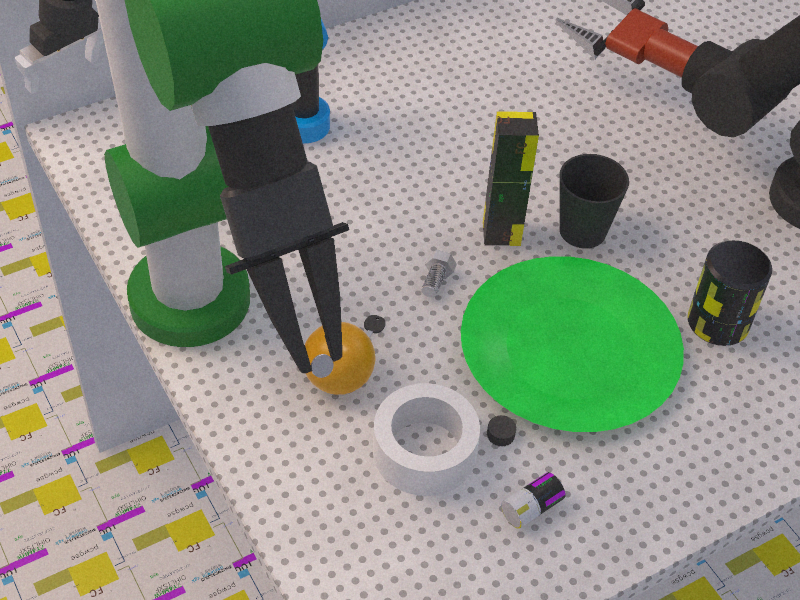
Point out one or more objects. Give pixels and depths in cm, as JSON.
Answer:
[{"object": "bolt", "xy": [437, 271], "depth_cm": 153.2}, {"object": "cap", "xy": [501, 430], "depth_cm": 140.1}]

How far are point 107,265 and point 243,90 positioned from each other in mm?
669

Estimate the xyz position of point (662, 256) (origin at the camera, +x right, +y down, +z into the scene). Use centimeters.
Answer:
(32.6, -5.4, 159.6)

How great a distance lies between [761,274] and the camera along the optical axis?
143.5 cm

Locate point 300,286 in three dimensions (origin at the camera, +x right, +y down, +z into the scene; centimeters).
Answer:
(-11.9, -1.6, 154.2)

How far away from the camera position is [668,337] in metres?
1.493

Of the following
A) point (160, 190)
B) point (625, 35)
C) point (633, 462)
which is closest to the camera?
point (160, 190)

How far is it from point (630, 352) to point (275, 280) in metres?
0.611

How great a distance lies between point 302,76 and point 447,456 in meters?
0.559

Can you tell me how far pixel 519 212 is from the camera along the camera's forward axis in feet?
5.088

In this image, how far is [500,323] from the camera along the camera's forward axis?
1.507 metres

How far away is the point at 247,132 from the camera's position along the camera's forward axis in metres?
0.953

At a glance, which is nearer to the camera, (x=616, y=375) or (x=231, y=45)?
(x=231, y=45)

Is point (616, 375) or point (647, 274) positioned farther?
point (647, 274)

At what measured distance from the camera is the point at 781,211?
1.637m

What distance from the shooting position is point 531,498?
132.7cm

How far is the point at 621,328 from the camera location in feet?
4.966

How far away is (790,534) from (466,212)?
1.003 metres
